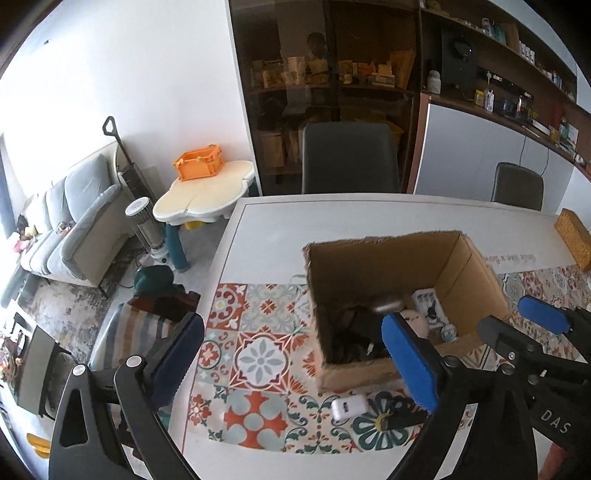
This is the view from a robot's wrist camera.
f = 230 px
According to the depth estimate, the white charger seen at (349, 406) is 8.9 inches from the camera.
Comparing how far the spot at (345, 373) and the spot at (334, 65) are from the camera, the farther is the spot at (334, 65).
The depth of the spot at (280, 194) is 53.2 inches.
